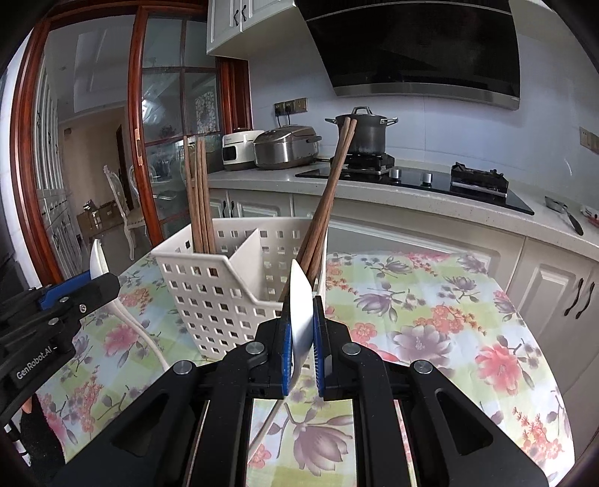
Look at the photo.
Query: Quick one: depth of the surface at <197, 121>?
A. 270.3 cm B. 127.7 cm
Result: B
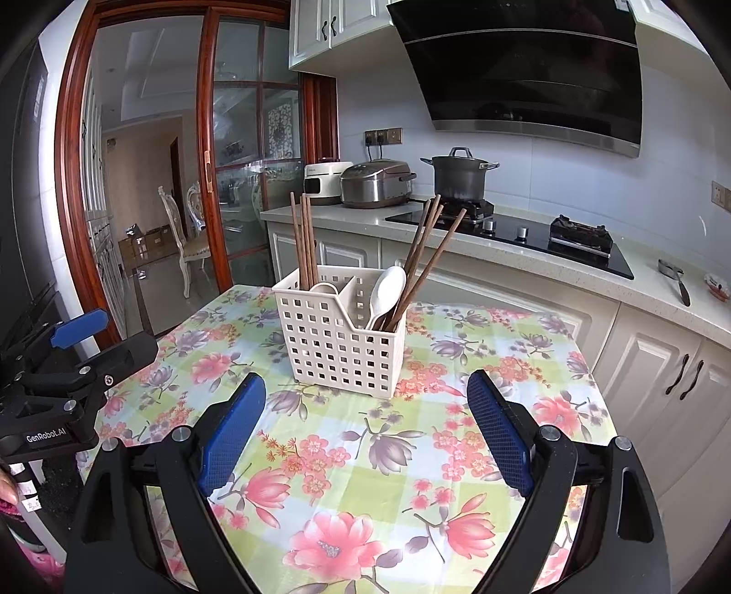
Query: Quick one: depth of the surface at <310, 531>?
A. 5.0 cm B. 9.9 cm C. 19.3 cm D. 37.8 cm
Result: C
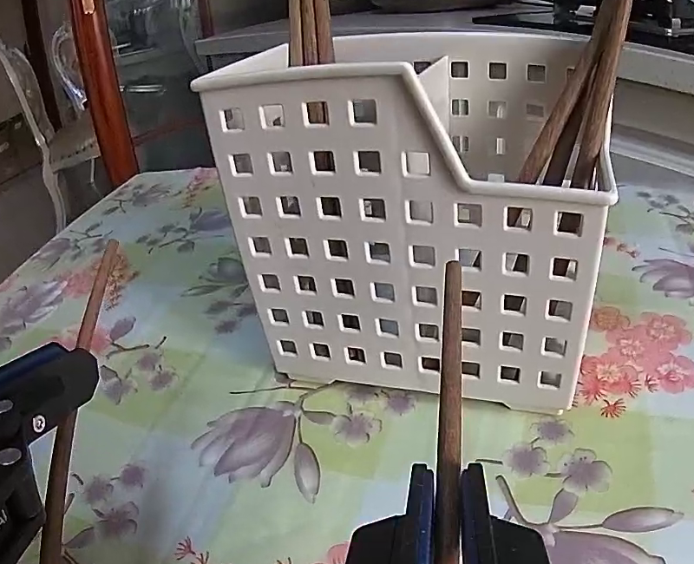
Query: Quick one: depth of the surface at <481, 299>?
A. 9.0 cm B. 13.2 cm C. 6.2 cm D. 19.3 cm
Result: D
